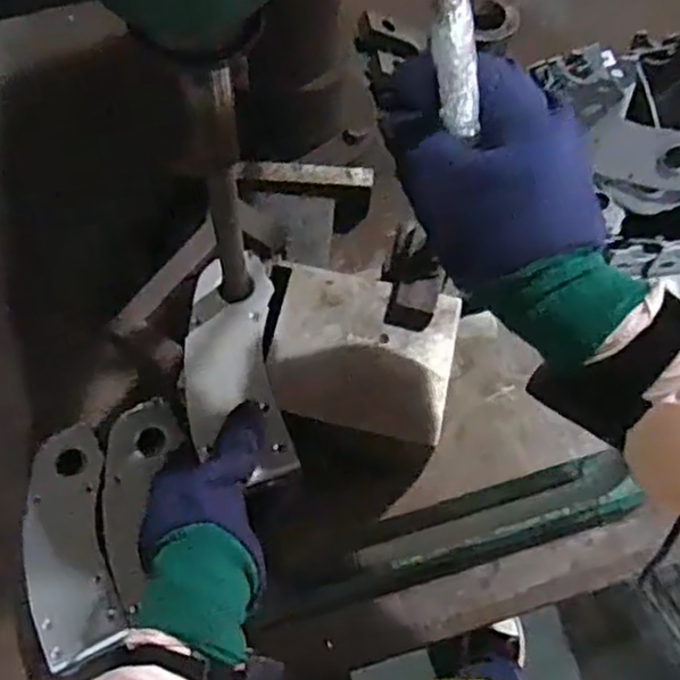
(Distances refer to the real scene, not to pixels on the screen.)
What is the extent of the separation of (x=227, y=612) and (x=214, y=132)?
26.6cm

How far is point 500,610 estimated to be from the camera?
594 millimetres

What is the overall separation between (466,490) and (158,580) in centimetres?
24.8

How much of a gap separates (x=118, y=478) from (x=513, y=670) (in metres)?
0.877

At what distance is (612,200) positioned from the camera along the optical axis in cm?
70.7

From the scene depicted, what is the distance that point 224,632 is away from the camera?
41.2cm

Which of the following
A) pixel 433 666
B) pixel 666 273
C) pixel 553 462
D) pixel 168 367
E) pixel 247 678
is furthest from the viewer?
pixel 433 666

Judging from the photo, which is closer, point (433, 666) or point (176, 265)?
point (176, 265)

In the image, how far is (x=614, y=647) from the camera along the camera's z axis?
1275 mm

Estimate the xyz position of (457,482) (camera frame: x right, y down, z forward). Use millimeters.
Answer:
(88, 108, 568)

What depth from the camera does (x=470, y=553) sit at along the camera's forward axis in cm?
58.7

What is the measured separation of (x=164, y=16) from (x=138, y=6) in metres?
0.011

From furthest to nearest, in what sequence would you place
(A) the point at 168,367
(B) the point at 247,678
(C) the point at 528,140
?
(A) the point at 168,367 > (B) the point at 247,678 > (C) the point at 528,140

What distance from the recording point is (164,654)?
0.389 m

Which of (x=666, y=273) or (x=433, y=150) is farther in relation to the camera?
(x=666, y=273)

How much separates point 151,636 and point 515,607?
1.024 feet

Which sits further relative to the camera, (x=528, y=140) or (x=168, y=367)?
(x=168, y=367)

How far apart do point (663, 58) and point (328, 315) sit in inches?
18.92

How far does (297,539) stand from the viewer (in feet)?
1.811

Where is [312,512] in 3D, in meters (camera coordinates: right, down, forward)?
(-0.021, 0.126, 0.544)

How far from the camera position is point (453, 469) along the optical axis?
0.571 m

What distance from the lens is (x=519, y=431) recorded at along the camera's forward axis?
1.934 ft

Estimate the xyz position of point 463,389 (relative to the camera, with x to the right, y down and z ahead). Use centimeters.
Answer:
(9.6, 3.9, 59.3)
